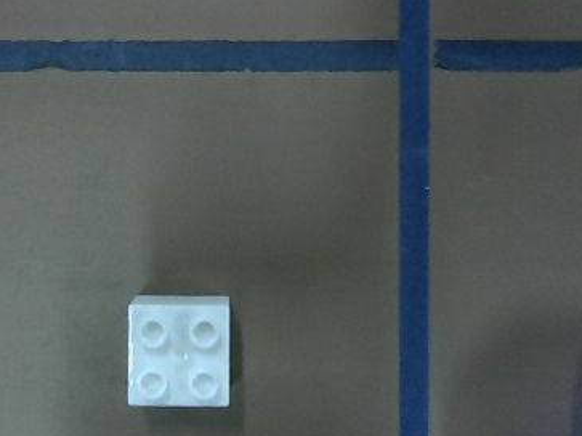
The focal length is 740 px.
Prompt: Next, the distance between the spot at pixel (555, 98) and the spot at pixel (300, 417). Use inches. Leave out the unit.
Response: 5.5

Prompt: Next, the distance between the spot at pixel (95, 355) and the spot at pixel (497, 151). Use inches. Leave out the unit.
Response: 6.1

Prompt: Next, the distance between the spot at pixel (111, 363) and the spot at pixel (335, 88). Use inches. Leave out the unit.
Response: 4.8

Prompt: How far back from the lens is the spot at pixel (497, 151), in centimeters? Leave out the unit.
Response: 25.7

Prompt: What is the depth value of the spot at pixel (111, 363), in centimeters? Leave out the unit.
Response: 25.2

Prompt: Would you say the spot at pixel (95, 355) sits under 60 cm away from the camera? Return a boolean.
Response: True

